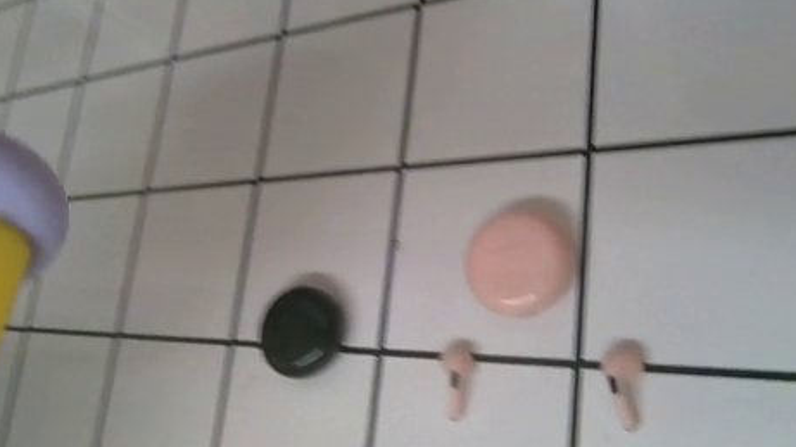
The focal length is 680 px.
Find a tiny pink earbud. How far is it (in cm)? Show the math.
Position in the image: (458, 361)
Edge pixels: (455, 342), (465, 414)
Apparent span = sqrt((465 - 455)**2 + (414 - 342)**2) = 73 px
True span ~ 3.4 cm
Distance = focal length * true span / apparent span = 680 * 3.4 / 73 = 31.7 cm
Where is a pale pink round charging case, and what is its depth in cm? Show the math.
Position in the image: (520, 266)
Edge pixels: (467, 263), (574, 263)
Apparent span = 574 - 467 = 107 px
True span ~ 4.8 cm
Distance = focal length * true span / apparent span = 680 * 4.8 / 107 = 30.5 cm
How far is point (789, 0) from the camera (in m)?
0.291
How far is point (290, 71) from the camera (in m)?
0.428
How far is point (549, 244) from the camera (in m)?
0.299
